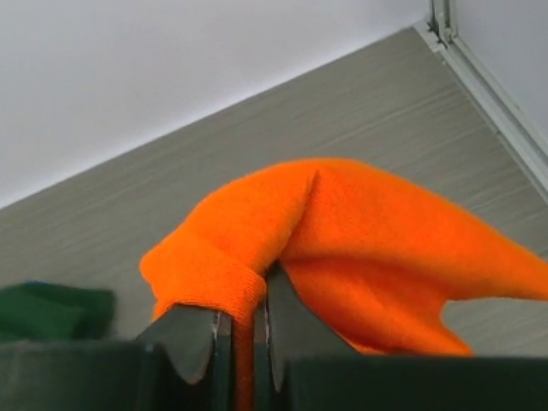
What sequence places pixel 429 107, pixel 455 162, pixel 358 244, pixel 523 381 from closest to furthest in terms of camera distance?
pixel 523 381, pixel 358 244, pixel 455 162, pixel 429 107

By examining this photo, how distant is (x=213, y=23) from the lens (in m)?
0.748

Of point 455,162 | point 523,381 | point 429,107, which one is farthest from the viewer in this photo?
point 429,107

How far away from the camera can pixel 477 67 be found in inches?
30.01

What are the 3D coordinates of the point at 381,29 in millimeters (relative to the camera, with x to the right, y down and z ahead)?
(160, -263, 828)

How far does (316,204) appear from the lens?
5.40 inches

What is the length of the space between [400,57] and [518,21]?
0.192 m

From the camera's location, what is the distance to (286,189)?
0.429 ft

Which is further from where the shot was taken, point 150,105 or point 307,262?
point 150,105

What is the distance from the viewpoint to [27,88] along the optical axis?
74.2 cm

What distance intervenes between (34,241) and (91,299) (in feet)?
0.564

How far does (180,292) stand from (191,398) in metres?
0.045

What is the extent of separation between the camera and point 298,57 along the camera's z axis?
829 mm

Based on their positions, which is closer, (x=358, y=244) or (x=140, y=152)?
(x=358, y=244)

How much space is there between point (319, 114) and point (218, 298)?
697mm

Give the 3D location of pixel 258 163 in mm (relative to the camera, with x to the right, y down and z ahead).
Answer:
(-22, -57, 765)

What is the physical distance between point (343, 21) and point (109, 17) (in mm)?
328

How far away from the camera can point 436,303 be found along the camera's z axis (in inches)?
5.89

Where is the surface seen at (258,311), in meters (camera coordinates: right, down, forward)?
(-0.003, 0.020, 0.103)

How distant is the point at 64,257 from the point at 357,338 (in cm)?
70.6

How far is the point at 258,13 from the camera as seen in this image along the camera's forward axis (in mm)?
755

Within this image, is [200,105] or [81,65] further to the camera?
[200,105]

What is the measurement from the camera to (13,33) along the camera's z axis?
680 millimetres
